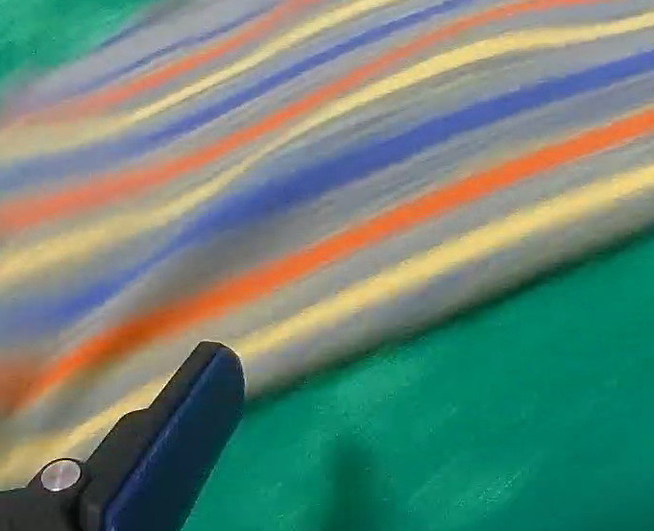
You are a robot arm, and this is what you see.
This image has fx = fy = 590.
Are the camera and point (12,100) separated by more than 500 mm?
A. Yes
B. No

B

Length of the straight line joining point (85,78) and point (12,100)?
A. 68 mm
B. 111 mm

A

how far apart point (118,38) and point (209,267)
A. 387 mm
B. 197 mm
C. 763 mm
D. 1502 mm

B

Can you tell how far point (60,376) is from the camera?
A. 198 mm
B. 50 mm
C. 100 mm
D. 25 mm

A

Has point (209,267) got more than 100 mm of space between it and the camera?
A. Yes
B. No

A

